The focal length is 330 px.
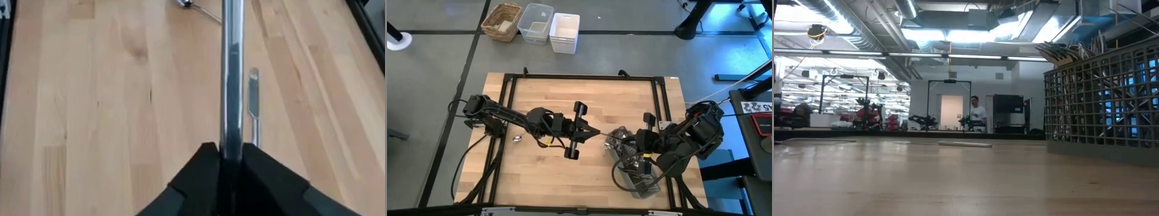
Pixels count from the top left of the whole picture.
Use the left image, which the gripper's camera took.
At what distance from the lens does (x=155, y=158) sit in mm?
519

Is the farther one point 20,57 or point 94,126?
point 20,57

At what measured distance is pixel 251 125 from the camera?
0.571 meters

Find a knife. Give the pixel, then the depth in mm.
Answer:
(252, 102), 595 mm

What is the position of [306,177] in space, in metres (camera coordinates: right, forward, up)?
(0.187, 0.539, -0.114)

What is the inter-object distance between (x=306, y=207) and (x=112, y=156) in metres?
0.472

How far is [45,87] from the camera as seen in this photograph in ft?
1.815

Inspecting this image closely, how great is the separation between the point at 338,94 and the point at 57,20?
55.2 cm

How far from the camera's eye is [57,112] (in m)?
0.534

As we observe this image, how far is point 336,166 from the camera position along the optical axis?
555mm

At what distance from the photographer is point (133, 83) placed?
580 millimetres

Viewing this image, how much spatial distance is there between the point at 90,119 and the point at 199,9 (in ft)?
1.065

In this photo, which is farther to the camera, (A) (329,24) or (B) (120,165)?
(A) (329,24)

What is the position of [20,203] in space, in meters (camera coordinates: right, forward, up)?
(-0.237, 0.461, -0.132)

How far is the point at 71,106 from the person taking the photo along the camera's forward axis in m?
0.542

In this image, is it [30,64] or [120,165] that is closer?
[120,165]

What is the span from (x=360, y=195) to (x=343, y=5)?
44.8cm

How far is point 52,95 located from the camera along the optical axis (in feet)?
1.797

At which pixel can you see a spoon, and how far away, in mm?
[187,2], 676 mm
